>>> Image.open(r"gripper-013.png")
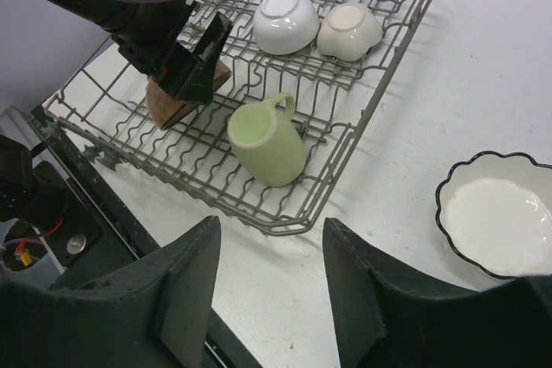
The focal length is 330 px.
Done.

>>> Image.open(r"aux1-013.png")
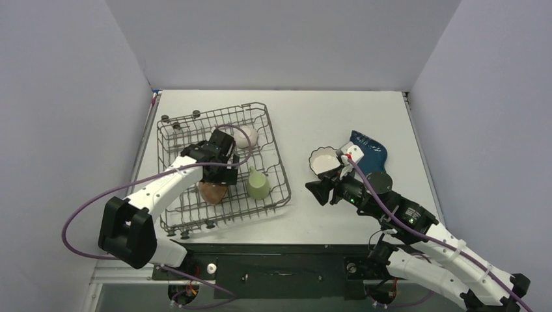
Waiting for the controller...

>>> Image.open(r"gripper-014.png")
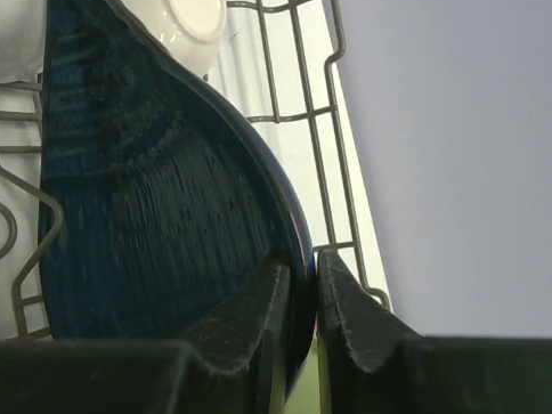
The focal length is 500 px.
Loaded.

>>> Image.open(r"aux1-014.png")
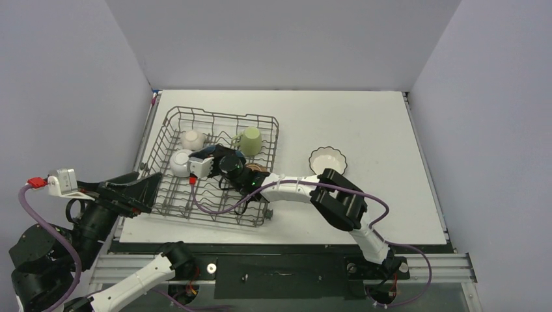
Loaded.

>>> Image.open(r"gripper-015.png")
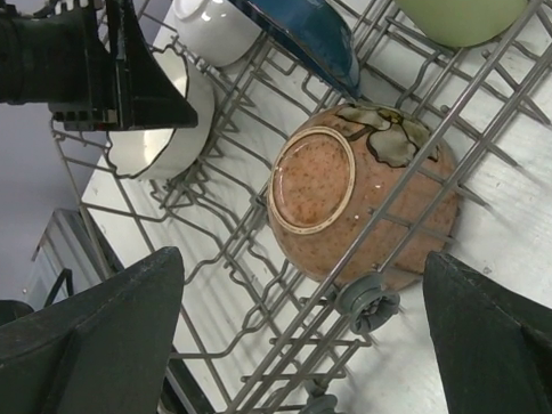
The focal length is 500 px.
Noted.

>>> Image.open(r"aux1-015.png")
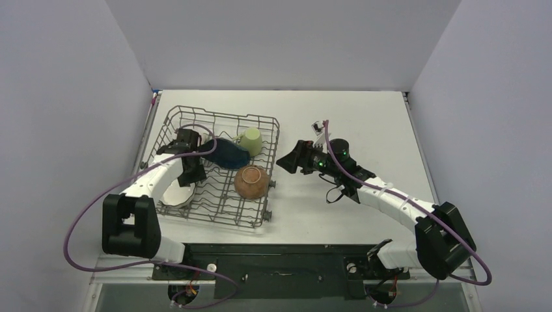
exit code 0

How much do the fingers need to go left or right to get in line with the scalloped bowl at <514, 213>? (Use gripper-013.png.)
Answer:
Looks like 0.27 m right.
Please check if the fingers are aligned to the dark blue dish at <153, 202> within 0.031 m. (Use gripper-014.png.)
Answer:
No
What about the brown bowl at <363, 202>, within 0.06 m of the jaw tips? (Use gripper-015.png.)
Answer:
No
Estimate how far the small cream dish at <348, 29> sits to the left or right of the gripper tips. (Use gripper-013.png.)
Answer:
0.11 m right or so.
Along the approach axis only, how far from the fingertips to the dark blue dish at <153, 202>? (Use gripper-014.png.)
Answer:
It's 0.03 m.
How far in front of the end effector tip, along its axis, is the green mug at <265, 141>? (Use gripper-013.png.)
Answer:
0.18 m from the fingertips.
